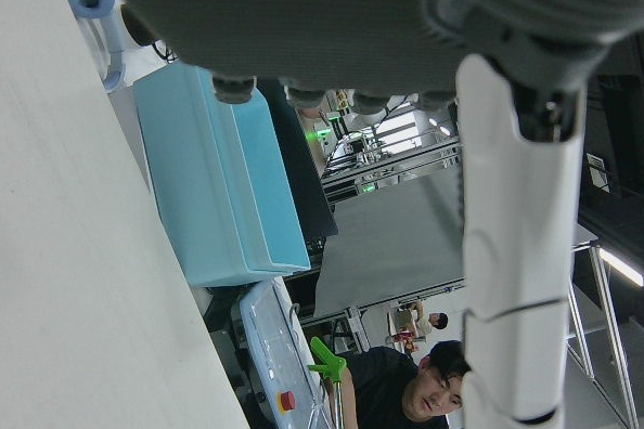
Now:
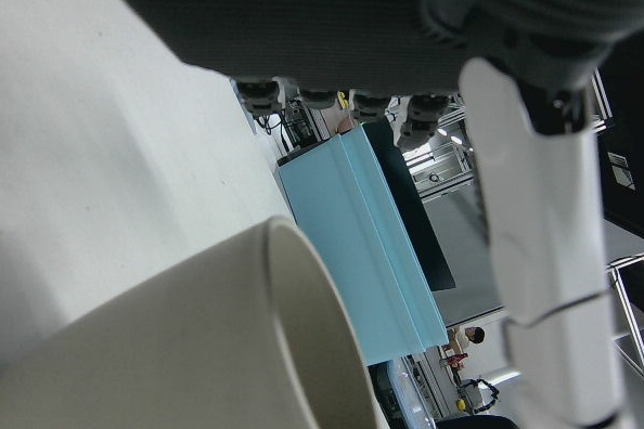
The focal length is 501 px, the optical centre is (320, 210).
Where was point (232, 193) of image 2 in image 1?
out of view
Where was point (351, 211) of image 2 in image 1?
[195, 129]
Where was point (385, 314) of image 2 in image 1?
[215, 234]
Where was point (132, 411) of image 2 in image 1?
out of view
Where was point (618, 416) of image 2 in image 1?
on the gripper
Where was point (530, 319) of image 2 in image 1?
on the gripper
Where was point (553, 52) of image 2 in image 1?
on the gripper
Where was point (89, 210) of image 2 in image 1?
out of view
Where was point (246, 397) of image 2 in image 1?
out of view
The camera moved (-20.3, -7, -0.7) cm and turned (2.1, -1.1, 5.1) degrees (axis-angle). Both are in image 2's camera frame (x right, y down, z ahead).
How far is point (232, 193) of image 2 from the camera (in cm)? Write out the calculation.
In image 1: out of view, so can't triangulate
Depth by eye: about 44.6 cm
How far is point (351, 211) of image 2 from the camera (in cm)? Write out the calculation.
In image 1: (195, 129)
Lens distortion: small
Corrected for the turn = (195, 129) rotated by (-2.1, 1.1, -5.1) degrees = (200, 159)
Parallax in x = 200 - 351 = -151 px
Pixels from centre = 200 - 320 = -120 px
Depth = (focal length * move right - pixels from centre * move ahead) / parallax = (501 * (-20.3) - (-120) * (-0.7)) / (-151) = (-10170.3 - 84) / (-151) = -10254.3 / (-151) = 67.9 cm
